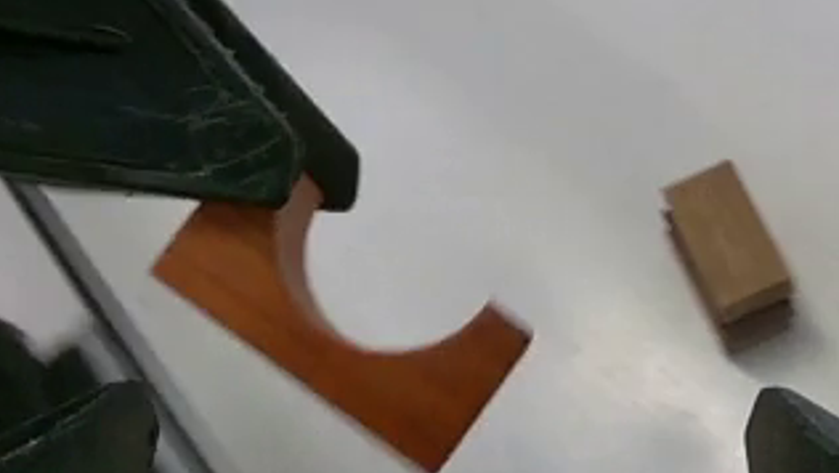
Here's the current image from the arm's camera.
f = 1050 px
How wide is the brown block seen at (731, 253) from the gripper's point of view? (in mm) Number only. 31
